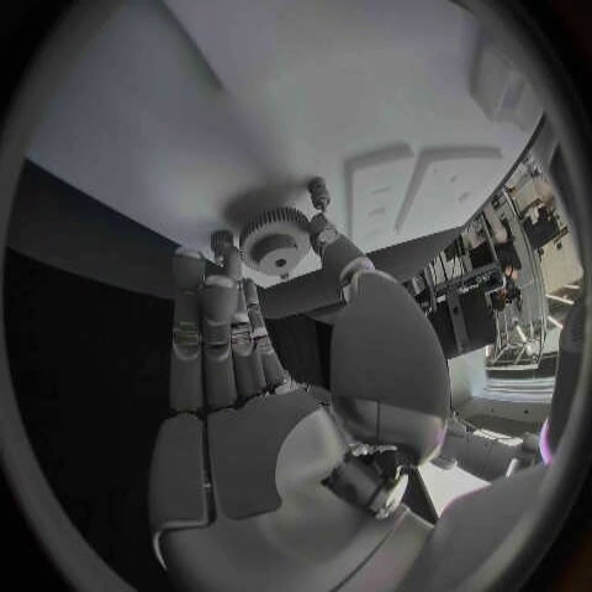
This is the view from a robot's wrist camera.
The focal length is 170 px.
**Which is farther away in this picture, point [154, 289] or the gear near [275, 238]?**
Probably point [154, 289].

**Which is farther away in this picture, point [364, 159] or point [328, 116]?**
Probably point [364, 159].

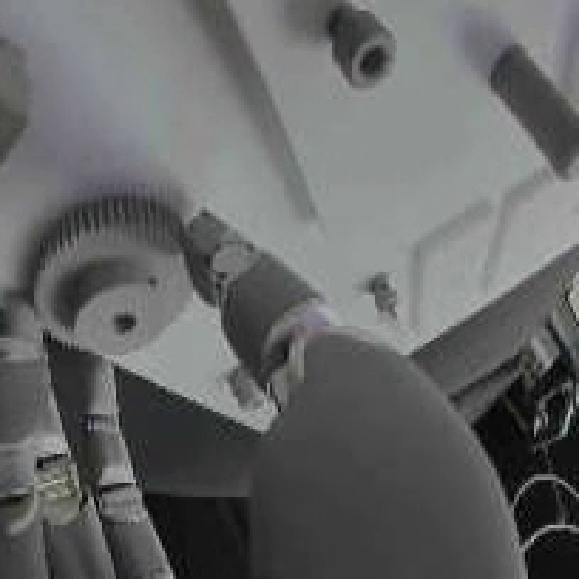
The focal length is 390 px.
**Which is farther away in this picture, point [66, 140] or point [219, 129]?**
Probably point [219, 129].

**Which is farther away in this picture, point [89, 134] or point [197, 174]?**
Probably point [197, 174].

